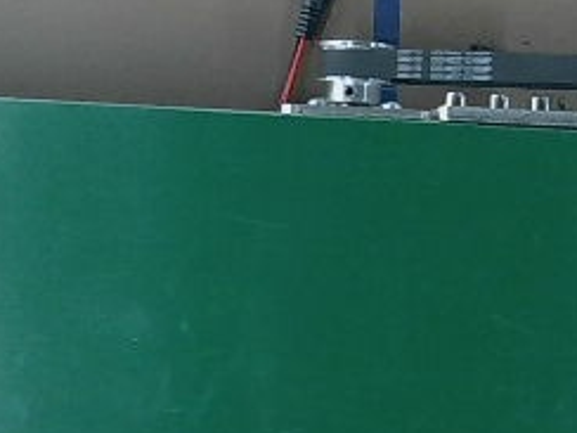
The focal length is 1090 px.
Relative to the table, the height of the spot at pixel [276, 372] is 7 cm.
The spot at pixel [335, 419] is 7 cm above the table.
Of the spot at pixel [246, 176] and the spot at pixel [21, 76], the spot at pixel [246, 176] is higher.
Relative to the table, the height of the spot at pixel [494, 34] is 0 cm.
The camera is 43 cm above the table.
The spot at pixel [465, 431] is 7 cm above the table.
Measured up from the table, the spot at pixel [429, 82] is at 5 cm.
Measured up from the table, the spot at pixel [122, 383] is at 6 cm.
